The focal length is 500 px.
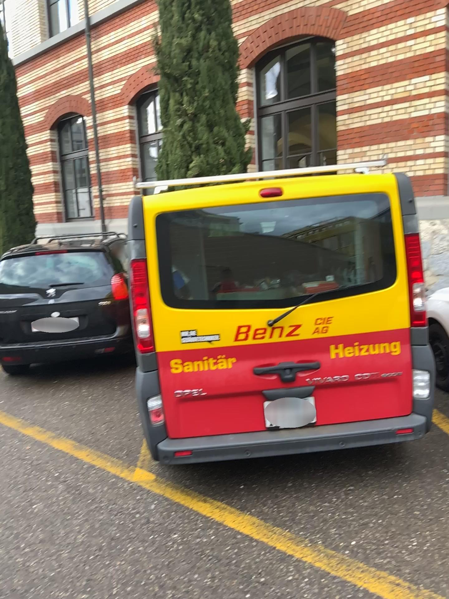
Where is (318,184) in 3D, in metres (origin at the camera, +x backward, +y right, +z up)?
(-2.86, 0.54, 0.62)

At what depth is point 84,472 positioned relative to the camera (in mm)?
3455

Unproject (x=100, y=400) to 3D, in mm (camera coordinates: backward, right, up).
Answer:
(-4828, -1192, -1039)

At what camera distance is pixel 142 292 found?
294cm

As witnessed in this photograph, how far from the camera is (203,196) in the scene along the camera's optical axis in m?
2.90

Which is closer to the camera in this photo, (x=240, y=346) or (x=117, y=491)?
(x=240, y=346)

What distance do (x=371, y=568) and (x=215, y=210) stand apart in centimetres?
200

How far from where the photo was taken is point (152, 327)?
2906 mm

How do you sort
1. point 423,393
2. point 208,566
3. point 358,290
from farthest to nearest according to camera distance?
point 423,393
point 358,290
point 208,566

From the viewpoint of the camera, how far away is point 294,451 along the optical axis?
316cm

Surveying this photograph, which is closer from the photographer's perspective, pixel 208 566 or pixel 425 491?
pixel 208 566

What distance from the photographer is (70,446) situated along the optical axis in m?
3.89

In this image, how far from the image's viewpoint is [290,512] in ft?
9.25

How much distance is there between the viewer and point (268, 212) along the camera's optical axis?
288 cm

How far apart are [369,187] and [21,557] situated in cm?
275

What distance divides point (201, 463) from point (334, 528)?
107 cm

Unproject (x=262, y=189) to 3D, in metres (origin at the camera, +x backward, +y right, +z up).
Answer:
(-2.88, 0.22, 0.60)

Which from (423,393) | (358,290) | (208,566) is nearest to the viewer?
(208,566)

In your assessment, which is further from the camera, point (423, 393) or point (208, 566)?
point (423, 393)

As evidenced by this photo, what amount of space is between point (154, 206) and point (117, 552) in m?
1.86

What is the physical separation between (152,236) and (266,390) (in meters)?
1.13

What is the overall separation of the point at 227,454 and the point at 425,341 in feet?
4.54

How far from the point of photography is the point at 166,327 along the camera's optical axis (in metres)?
2.91
